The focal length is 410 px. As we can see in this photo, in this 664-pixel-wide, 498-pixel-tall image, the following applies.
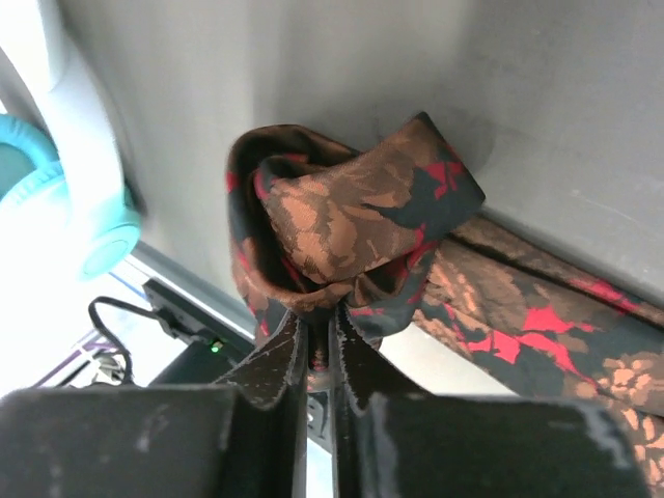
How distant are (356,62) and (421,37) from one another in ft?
0.077

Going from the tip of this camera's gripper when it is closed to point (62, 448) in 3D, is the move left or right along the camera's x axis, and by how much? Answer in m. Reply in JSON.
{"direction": "left", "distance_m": 0.017}

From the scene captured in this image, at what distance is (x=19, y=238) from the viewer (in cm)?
23.7

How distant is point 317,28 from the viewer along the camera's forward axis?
0.129 m

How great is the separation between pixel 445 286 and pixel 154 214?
0.708 feet

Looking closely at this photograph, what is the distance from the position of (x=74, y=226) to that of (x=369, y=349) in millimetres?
215

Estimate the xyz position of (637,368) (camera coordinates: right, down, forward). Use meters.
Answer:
(0.097, 0.037, 0.128)

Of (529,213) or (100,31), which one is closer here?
(529,213)

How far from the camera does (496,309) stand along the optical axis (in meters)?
0.147

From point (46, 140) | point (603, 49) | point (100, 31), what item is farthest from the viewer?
point (46, 140)

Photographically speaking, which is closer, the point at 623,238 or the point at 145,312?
the point at 623,238

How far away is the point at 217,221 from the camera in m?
0.242

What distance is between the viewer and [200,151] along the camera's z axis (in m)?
0.207

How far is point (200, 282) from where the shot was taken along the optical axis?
1.047ft

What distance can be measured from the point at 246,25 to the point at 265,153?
4.6 centimetres

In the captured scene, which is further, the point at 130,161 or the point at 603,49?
the point at 130,161

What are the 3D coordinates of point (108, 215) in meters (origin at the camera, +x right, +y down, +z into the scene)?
(-0.136, -0.023, 0.246)

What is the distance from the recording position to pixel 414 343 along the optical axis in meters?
0.206

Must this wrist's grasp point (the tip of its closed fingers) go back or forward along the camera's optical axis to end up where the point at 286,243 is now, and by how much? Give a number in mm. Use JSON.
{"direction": "back", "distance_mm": 36}

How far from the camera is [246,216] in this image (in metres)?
0.120

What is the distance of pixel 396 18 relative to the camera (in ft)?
0.373

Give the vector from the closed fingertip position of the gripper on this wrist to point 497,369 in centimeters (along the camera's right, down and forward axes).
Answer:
(7.5, 3.0, 2.4)

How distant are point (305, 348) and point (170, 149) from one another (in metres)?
0.170

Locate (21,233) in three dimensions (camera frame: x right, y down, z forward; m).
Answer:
(-0.182, -0.011, 0.236)

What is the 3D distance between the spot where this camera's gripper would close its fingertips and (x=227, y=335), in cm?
21.0

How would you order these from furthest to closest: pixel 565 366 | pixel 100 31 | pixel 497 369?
pixel 100 31
pixel 497 369
pixel 565 366

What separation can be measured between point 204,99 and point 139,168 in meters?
0.101
